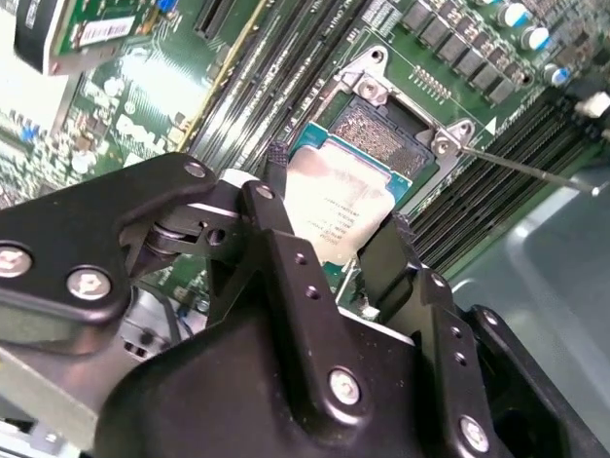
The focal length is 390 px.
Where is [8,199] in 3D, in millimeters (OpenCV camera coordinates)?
(-170, -17, 216)

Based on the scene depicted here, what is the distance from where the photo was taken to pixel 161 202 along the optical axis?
0.290 ft

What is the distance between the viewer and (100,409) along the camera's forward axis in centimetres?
5.6

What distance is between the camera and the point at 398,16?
16.3 centimetres

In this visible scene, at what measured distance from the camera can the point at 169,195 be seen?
9.1 cm

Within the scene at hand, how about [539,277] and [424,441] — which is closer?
[424,441]

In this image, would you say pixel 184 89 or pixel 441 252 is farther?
pixel 441 252

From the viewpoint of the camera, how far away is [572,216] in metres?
0.190

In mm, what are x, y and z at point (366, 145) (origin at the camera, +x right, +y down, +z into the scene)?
(30, -41, 191)

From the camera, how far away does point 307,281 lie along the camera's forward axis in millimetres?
81

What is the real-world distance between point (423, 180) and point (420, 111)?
0.120 ft

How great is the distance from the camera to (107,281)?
0.063m

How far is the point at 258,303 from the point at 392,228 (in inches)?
3.05

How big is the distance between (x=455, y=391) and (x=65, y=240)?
77 millimetres

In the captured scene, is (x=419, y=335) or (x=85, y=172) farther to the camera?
(x=85, y=172)

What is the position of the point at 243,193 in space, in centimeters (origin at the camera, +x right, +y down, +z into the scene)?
(-1.7, -1.0, 11.0)

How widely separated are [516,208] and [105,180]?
201mm

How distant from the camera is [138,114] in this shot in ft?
0.619

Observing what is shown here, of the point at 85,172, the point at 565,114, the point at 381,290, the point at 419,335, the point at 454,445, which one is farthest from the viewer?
the point at 85,172

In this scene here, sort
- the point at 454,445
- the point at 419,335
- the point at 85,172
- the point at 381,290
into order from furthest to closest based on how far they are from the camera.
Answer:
1. the point at 85,172
2. the point at 381,290
3. the point at 419,335
4. the point at 454,445

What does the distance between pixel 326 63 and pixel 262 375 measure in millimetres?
146

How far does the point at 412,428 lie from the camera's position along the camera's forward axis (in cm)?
7.0

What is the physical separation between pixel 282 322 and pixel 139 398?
0.090 ft
